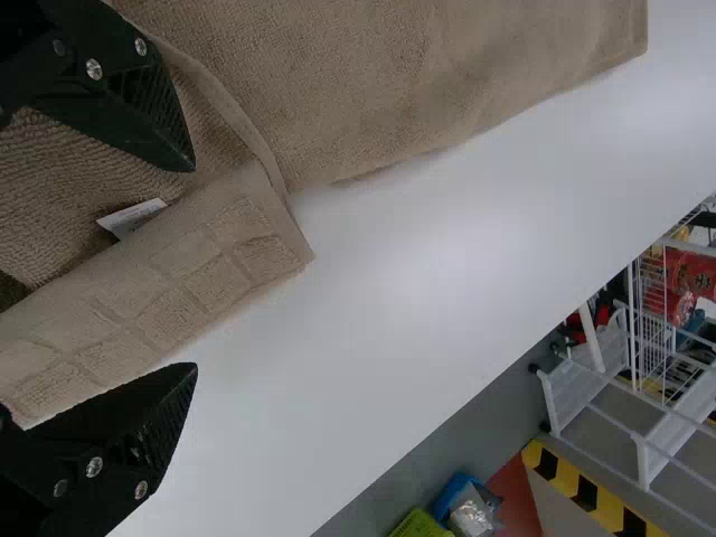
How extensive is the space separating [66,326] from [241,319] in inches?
3.61

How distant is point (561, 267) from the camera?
1.376ft

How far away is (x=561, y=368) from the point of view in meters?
1.834

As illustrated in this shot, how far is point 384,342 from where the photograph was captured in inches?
13.09

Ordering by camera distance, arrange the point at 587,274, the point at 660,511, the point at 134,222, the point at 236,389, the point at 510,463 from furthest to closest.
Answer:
the point at 510,463
the point at 660,511
the point at 587,274
the point at 236,389
the point at 134,222

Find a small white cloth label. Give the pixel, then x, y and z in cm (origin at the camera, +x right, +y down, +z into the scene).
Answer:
(130, 216), at (-10.9, -2.3, 20.5)

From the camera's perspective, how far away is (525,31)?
0.306m

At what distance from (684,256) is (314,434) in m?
1.382

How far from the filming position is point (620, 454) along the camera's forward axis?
1.841 m

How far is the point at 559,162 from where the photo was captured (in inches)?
14.96

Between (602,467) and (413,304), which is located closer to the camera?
(413,304)

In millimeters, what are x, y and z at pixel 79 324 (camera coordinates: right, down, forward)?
(-134, 28, 207)

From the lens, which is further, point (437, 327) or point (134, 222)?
point (437, 327)

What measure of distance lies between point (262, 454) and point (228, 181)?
19.2 cm

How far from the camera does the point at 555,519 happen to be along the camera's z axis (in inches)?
82.78

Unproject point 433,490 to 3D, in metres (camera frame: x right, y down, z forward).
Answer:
(0.283, 0.906, 1.761)

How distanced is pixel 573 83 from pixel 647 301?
134.3cm

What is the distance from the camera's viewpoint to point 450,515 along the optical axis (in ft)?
5.700
